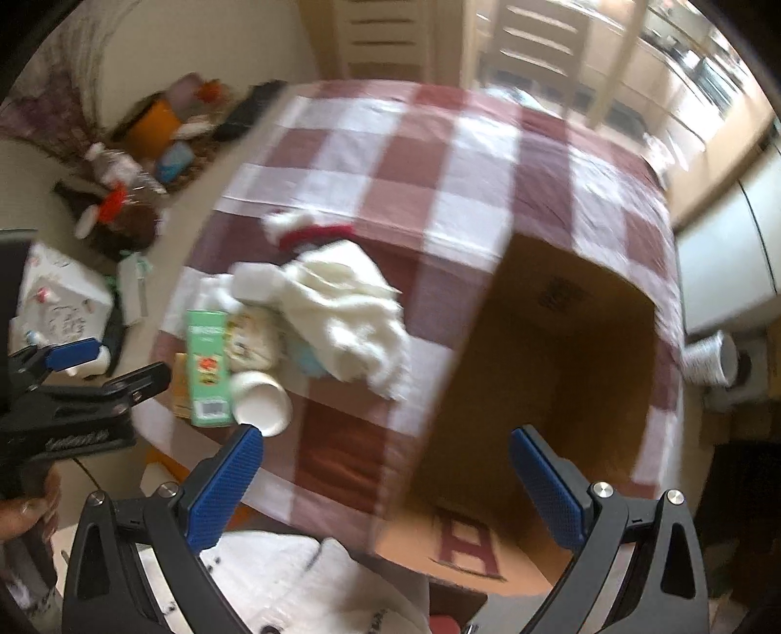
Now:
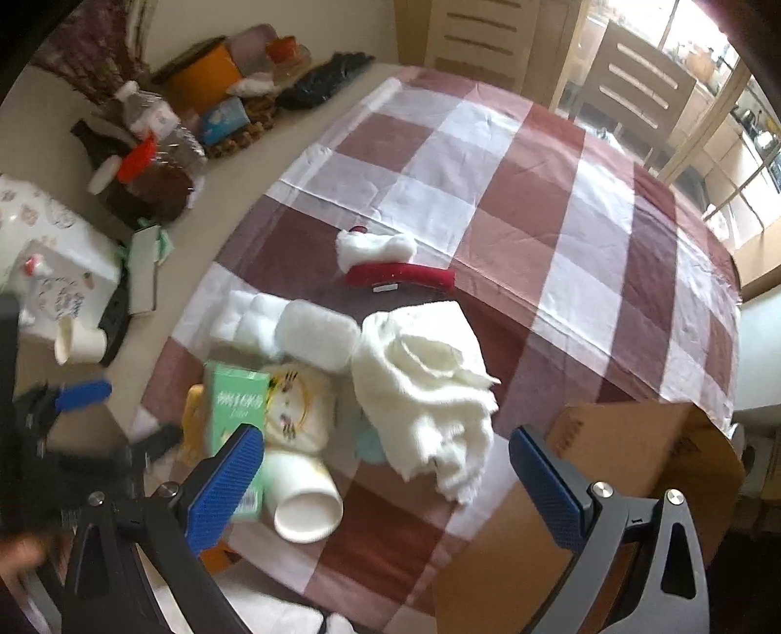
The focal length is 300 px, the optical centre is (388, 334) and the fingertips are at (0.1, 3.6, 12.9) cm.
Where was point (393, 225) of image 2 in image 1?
[308, 206]
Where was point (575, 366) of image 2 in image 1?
[471, 271]
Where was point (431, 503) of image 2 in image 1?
[372, 404]
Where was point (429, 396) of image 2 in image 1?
[335, 303]
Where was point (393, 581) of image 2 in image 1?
[360, 490]
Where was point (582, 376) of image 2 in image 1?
[479, 278]
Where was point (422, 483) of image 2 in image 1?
[360, 387]
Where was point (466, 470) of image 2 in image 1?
[389, 366]
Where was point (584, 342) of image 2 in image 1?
[476, 251]
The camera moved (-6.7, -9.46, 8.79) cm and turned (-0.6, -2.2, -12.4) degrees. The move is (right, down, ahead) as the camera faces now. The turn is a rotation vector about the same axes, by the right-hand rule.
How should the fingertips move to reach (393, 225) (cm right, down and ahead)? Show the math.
In image 1: (308, 206)
Lens distortion: too large to triangulate
Estimated depth ≈ 32.9 cm
Right of the camera ≈ 0.6 cm
Down from the camera ≈ -12.6 cm
Offset = (right, down, depth) - fingertips = (0.6, -12.6, 32.9) - (0.1, 3.6, 12.9) = (0.5, -16.2, 20.0) cm
Between the fingers? no
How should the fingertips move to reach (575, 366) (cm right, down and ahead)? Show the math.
In image 1: (471, 271)
Lens distortion: too large to triangulate
Estimated depth ≈ 28.3 cm
Right of the camera ≈ 20.7 cm
Down from the camera ≈ 3.5 cm
Offset = (right, down, depth) - fingertips = (20.7, 3.5, 28.3) - (0.1, 3.6, 12.9) = (20.6, -0.1, 15.4) cm
Between the fingers? no
